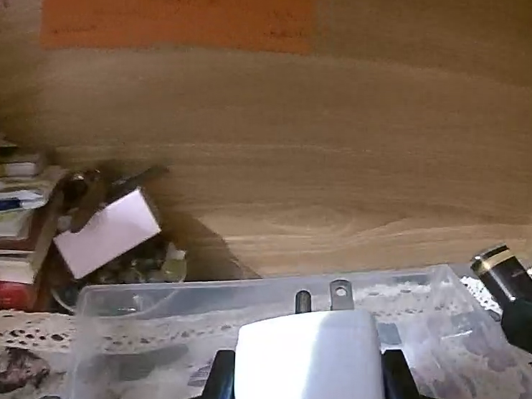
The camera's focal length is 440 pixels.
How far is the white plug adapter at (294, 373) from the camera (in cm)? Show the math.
Actual size: about 3.5 cm
Endpoints: (234, 372), (383, 375)
Apparent size = sqrt((383 - 234)^2 + (375 - 372)^2) = 149 px
Distance from the camera = focal length * actual size / apparent size = 440 * 3.5 / 149 = 10.3 cm
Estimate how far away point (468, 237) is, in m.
0.478
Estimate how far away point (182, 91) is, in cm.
31.0
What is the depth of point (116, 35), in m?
0.270
